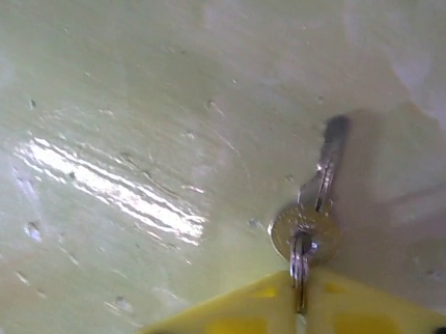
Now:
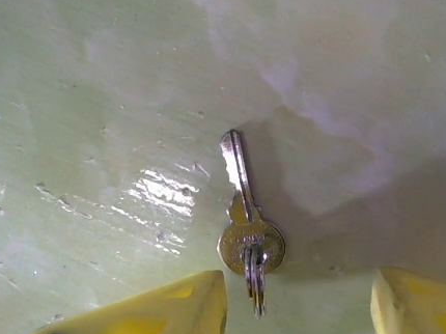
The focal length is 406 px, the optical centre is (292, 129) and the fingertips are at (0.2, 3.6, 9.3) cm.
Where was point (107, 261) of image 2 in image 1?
[186, 244]
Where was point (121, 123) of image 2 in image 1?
[230, 99]
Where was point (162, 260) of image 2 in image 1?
[245, 249]
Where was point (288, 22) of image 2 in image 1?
[429, 17]
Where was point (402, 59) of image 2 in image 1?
out of view
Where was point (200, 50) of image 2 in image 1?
[331, 32]
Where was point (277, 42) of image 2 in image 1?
[414, 35]
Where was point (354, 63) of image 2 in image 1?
out of view
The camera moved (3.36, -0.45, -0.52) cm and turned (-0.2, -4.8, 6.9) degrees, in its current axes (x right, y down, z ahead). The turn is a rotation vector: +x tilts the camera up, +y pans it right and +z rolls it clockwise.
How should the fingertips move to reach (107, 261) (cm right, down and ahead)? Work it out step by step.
Match in image 1: (186, 244)
Lens distortion: small
Without the rotation = (186, 244) rotated by (0.2, 4.8, -6.9) degrees = (236, 250)
Shift in x = 236 - 107 = 129 px
Pixels from centre = 236 - 292 = -56 px
Depth = (focal length * move right - pixels from centre * move ahead) / shift = (406 * 3.36 - (-56) * (-0.52)) / 129 = (1364.16 - 29.12) / 129 = 1335.04 / 129 = 10.3 cm
Right of the camera = (x - centre x) * depth / focal length = (107 - 292) * 10.3 / 406 = -4.7 cm
Down from the camera = (y - centre y) * depth / focal length = (261 - 129) * 10.3 / 406 = 3.3 cm
Offset = (right, down, depth) - fingertips = (-4.7, 3.3, 10.3) - (0.2, 3.6, 9.3) = (-4.9, -0.3, 1.0) cm
Between the fingers? maybe
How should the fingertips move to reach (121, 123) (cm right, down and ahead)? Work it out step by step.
Match in image 1: (230, 99)
Lens distortion: small
Without the rotation = (230, 99) rotated by (0.2, 4.8, -6.9) degrees = (261, 103)
Shift in x = 261 - 121 = 140 px
Pixels from centre = 261 - 292 = -31 px
Depth = (focal length * move right - pixels from centre * move ahead) / shift = (406 * 3.36 - (-31) * (-0.52)) / 140 = (1364.16 - 16.12) / 140 = 1348.04 / 140 = 9.6 cm
Right of the camera = (x - centre x) * depth / focal length = (121 - 292) * 9.6 / 406 = -4.0 cm
Down from the camera = (y - centre y) * depth / focal length = (123 - 129) * 9.6 / 406 = -0.1 cm
Offset = (right, down, depth) - fingertips = (-4.0, -0.1, 9.6) - (0.2, 3.6, 9.3) = (-4.2, -3.7, 0.3) cm
Between the fingers? no
